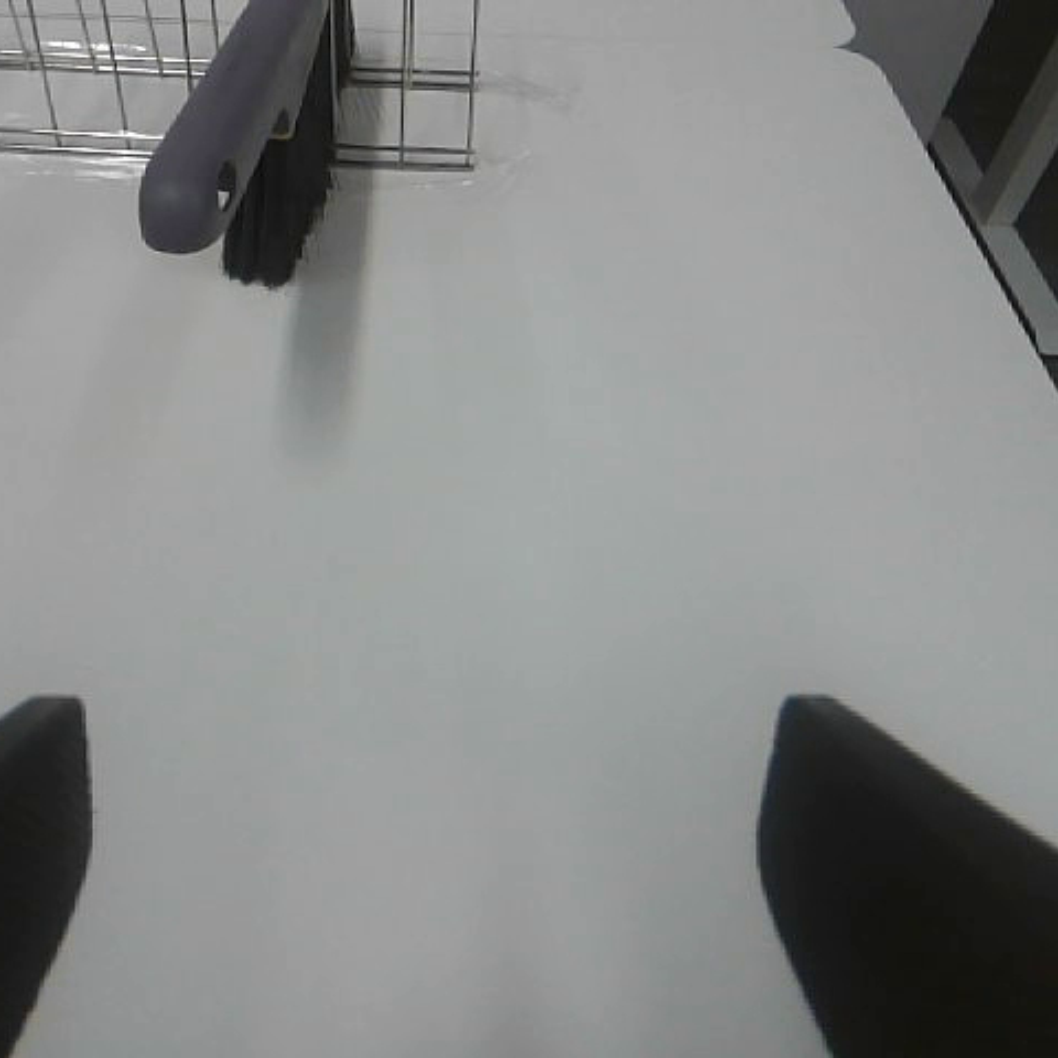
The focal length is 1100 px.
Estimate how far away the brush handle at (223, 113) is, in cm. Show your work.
True size ≈ 2.9 cm
Opposite edges: (192, 94), (265, 140)
Apparent size = √((265 − 192)² + (140 − 94)²) = 86 px
Distance = focal length × true size / apparent size = 1100 × 2.9 / 86 = 37.1 cm
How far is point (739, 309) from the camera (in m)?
0.529
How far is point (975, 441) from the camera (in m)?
0.480
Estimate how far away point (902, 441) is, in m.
0.478
